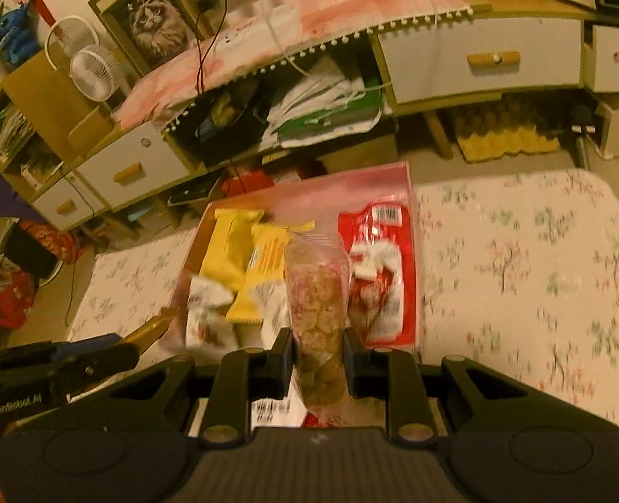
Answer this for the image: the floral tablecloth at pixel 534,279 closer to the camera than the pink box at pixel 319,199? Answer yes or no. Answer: Yes.
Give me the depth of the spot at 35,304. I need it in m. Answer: 1.347
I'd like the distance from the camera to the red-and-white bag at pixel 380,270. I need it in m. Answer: 0.267
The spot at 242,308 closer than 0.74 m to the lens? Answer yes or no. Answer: Yes.
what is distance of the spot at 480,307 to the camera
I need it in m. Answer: 0.252
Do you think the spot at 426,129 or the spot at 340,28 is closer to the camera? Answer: spot at 340,28
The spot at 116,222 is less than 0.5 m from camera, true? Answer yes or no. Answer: No.
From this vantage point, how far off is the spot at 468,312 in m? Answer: 0.253
